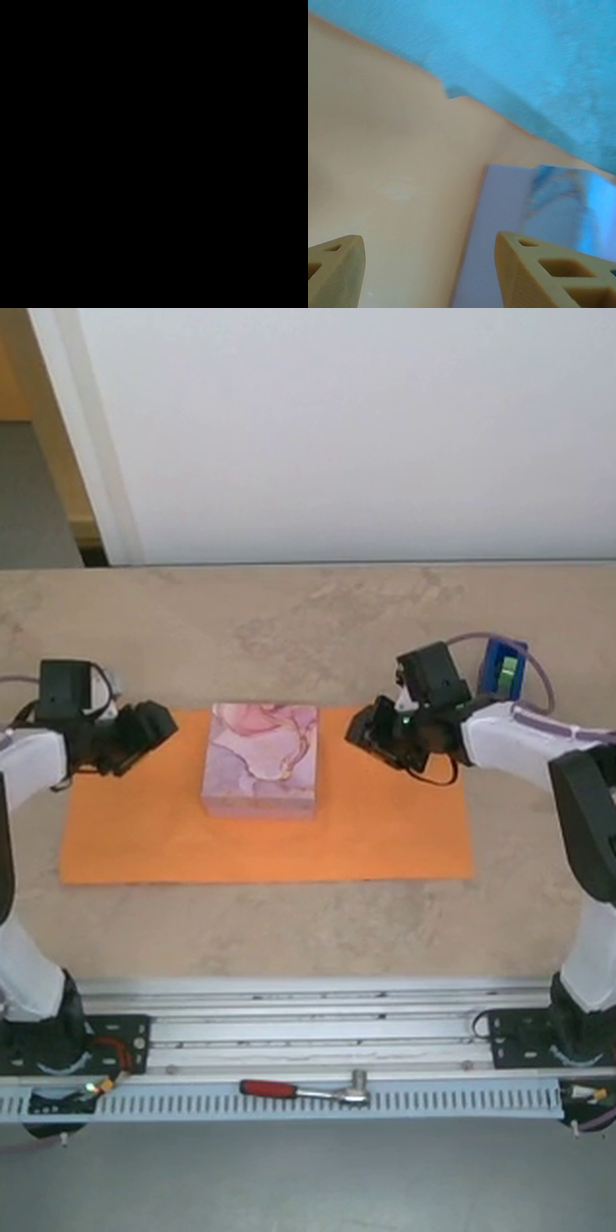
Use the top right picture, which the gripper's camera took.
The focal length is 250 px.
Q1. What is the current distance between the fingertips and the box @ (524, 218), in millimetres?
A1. Approximately 78 mm

